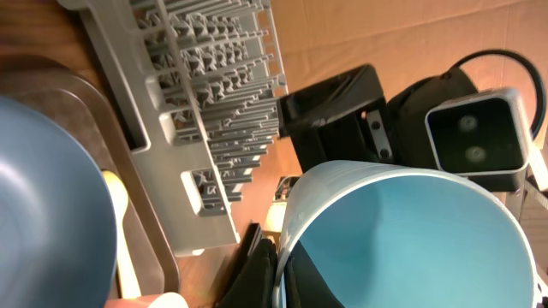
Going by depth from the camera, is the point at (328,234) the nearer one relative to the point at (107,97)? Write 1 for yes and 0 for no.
1
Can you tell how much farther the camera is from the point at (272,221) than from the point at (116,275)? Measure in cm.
approx. 51.4 cm
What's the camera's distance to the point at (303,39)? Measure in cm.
approx. 78.1 cm
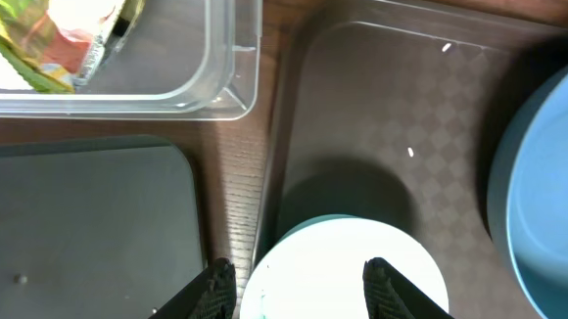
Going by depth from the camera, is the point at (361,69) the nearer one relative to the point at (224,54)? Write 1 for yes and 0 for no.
0
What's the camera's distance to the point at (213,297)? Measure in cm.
approx. 7.3 cm
